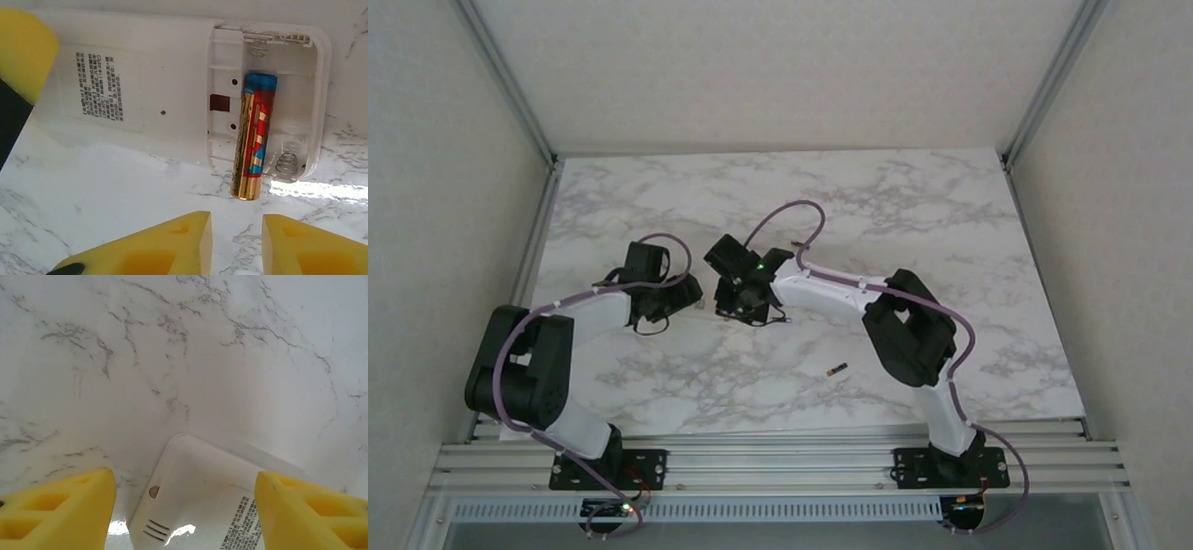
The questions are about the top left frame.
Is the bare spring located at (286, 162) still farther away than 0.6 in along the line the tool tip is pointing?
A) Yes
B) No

A) Yes

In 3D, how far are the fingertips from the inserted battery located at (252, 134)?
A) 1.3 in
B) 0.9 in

A) 1.3 in

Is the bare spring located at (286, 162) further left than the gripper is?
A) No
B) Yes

A) No

